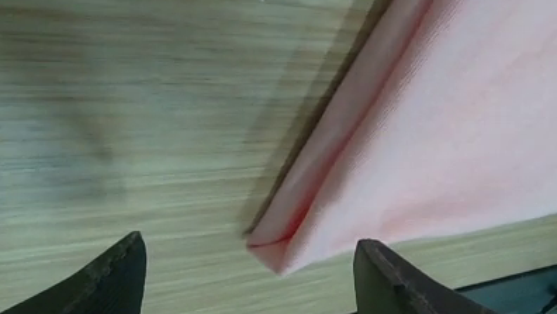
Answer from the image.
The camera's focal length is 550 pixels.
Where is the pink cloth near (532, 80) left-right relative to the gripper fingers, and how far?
right by 9.0 cm

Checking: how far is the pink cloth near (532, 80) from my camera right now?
~17.7 cm

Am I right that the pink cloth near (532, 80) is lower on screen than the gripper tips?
no

